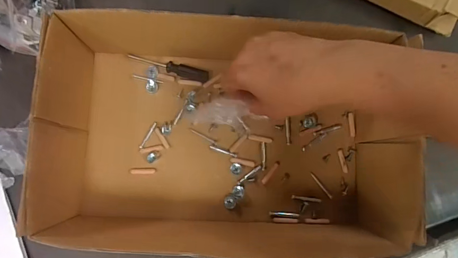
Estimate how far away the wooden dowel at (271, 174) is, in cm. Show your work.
Opposite edges: (279, 161), (262, 183)
Physical span parallel to the image plane ≈ 3.3 cm
Apparent span = √((279 − 262)² + (183 − 161)²) = 28 px
Focal length ≈ 320 px
Distance from the camera = focal length × physical span / apparent span = 320 × 3.3 / 28 = 37.7 cm
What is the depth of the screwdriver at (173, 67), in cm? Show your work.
Opposite edges: (127, 56), (209, 76)
Physical span parallel to the image plane ≈ 10.1 cm
Apparent span = √((209 − 127)² + (76 − 56)²) = 84 px
Distance from the camera = focal length × physical span / apparent span = 320 × 10.1 / 84 = 38.5 cm
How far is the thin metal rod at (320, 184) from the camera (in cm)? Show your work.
Opposite edges: (310, 172), (331, 198)
Physical span parallel to the image plane ≈ 4.0 cm
Apparent span = √((331 − 310)² + (198 − 172)²) = 33 px
Distance from the camera = focal length × physical span / apparent span = 320 × 4.0 / 33 = 38.8 cm
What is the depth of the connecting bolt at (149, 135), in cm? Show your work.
Opposite edges: (156, 122), (140, 149)
Physical span parallel to the image plane ≈ 3.7 cm
Apparent span = √((156 − 140)² + (149 − 122)²) = 31 px
Distance from the camera = focal length × physical span / apparent span = 320 × 3.7 / 31 = 38.2 cm
